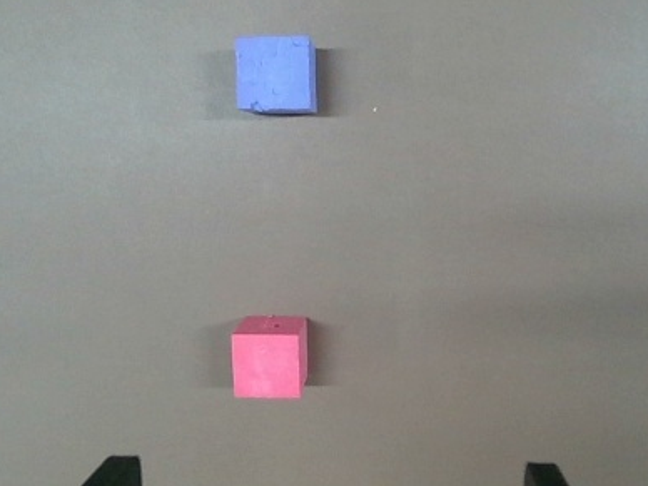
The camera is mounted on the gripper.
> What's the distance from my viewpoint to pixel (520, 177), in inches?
23.3 in
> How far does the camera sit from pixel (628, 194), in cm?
58.6 cm
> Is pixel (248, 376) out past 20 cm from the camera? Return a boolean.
true
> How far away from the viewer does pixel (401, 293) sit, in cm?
61.8 cm
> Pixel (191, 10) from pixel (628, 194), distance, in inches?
17.1 in
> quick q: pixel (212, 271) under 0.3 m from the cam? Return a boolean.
false
